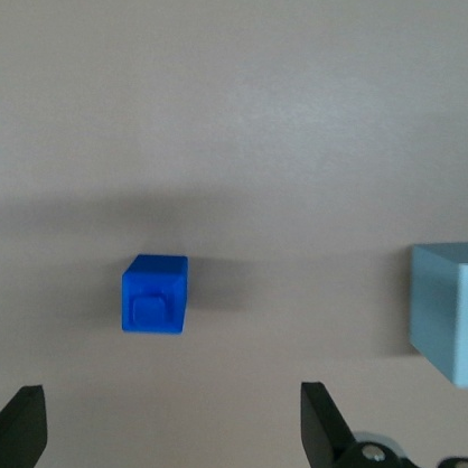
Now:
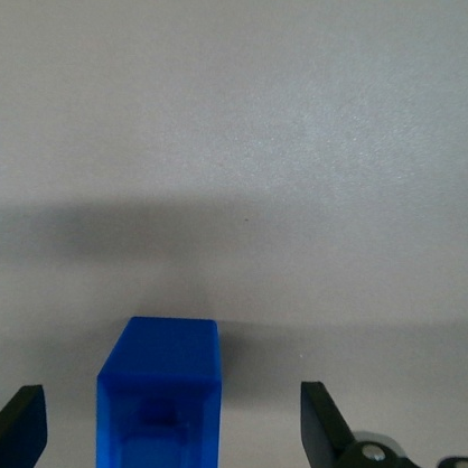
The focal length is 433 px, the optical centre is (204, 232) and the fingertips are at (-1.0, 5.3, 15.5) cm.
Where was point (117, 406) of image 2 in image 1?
[132, 288]
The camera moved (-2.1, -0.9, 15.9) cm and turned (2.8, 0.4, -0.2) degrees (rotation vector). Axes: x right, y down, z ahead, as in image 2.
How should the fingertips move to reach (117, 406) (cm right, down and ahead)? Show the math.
Same point in image 1: (132, 288)
Lens distortion: small
With the camera's turn undone = (132, 288) rotated by (-2.8, -0.4, 0.2) degrees = (128, 309)
Parallax in y = 309 - 406 = -97 px
Pixels from centre = 309 - 232 = 77 px
Depth = (focal length * move down - pixels from centre * move ahead) / parallax = (433 * (-0.9) - 77 * 15.9) / (-97) = (-389.7 - 1224.3) / (-97) = -1614 / (-97) = 16.6 cm
Right of the camera = (x - centre x) * depth / focal length = (117 - 204) * 16.6 / 433 = -3.3 cm
Down from the camera = (y - centre y) * depth / focal length = (406 - 232) * 16.6 / 433 = 6.7 cm
Offset = (right, down, depth) - fingertips = (-3.3, 6.7, 16.6) - (-1.0, 5.3, 15.5) = (-2.3, 1.4, 1.1) cm
If I closed now, would that point be between the fingertips? maybe
